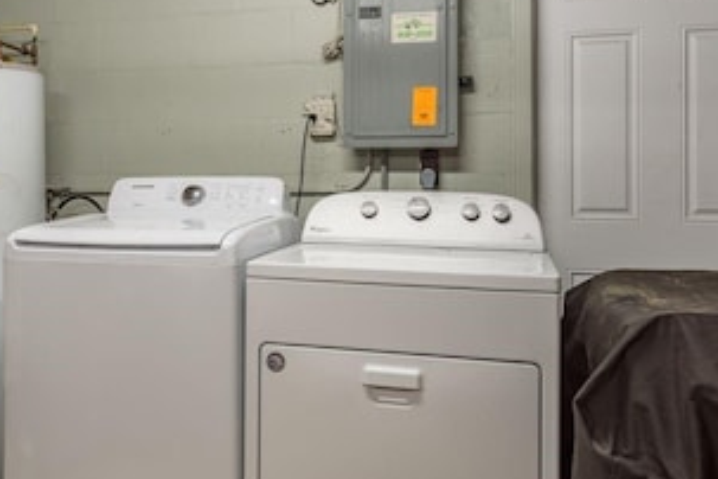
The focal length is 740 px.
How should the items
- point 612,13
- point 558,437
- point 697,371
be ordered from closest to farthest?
point 697,371
point 558,437
point 612,13

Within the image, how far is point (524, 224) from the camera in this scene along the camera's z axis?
2238mm

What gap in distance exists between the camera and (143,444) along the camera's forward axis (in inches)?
74.6

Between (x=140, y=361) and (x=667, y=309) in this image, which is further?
(x=140, y=361)

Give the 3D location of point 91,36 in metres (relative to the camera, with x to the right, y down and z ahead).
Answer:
(-1.08, -0.82, 2.83)

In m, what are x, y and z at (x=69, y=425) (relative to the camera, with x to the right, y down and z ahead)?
(-0.76, 0.49, 1.93)

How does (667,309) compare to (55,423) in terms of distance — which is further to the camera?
(55,423)

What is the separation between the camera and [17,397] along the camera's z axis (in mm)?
1959

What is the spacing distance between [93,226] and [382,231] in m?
0.86

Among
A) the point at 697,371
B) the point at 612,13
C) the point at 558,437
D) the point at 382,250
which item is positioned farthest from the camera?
the point at 612,13

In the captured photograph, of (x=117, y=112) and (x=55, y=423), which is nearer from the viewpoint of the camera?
(x=55, y=423)

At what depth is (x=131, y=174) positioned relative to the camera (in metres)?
2.84

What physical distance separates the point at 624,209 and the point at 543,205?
25 centimetres

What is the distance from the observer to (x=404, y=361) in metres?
1.79

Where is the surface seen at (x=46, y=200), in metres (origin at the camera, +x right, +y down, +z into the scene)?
(-1.27, -0.16, 2.87)

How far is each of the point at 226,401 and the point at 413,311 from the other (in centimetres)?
52

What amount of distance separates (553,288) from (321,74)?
1.32 metres

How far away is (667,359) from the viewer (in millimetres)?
1437

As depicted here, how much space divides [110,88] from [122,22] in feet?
0.88

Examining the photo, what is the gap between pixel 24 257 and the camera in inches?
75.3

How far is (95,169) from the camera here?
9.41ft

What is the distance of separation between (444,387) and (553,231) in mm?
1087

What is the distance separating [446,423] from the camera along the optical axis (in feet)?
5.86
